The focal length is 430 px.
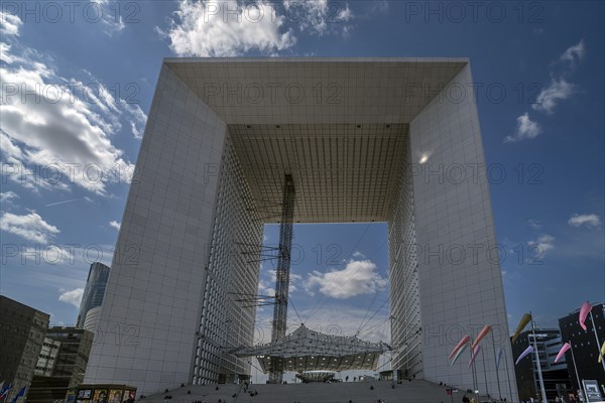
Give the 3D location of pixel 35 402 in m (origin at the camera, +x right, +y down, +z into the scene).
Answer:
(-45.89, 34.61, 74.62)

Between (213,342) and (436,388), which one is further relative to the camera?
(213,342)

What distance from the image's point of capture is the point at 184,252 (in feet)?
155

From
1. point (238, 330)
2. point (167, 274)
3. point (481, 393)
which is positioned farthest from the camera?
point (238, 330)

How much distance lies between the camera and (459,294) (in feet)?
142

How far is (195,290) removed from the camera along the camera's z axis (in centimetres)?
4706

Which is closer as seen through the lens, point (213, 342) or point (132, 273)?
point (132, 273)

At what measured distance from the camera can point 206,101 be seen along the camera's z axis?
5525cm

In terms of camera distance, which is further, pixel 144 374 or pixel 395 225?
pixel 395 225

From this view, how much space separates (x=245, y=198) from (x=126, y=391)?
40.5m

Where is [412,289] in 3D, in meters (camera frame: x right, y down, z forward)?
(13.80, 11.03, 54.22)

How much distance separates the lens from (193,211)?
49531mm

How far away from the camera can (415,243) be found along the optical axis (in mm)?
50844

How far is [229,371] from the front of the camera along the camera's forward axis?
199 feet

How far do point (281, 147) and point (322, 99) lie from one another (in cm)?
1168

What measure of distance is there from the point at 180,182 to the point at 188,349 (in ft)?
59.6

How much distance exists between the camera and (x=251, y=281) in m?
78.9

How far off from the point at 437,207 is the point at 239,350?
3049 cm

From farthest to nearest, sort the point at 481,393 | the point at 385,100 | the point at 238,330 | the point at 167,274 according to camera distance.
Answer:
the point at 238,330 > the point at 385,100 > the point at 167,274 > the point at 481,393

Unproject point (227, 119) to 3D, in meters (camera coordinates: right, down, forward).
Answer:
(-9.82, -10.75, 56.72)

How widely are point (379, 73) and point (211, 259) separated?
29.9 m

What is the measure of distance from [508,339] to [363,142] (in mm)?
32183

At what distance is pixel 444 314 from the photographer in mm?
44094
